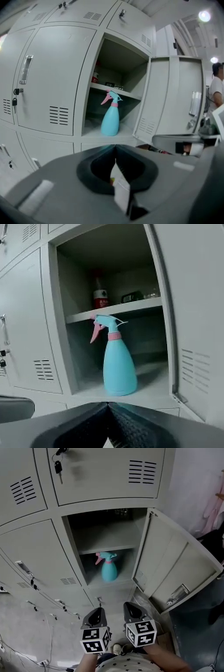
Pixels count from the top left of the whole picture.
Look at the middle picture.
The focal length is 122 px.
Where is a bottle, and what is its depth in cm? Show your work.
Position in the image: (118, 359)
Edge pixels: (103, 315), (122, 395)
Size in pixels = √((122 - 103)² + (395 - 315)²) = 82 px
Actual size ≈ 19.1 cm
Depth = focal length × actual size / size in pixels = 122 × 19.1 / 82 = 28.4 cm
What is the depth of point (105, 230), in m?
0.261
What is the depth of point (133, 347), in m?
0.626
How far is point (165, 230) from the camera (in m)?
0.158
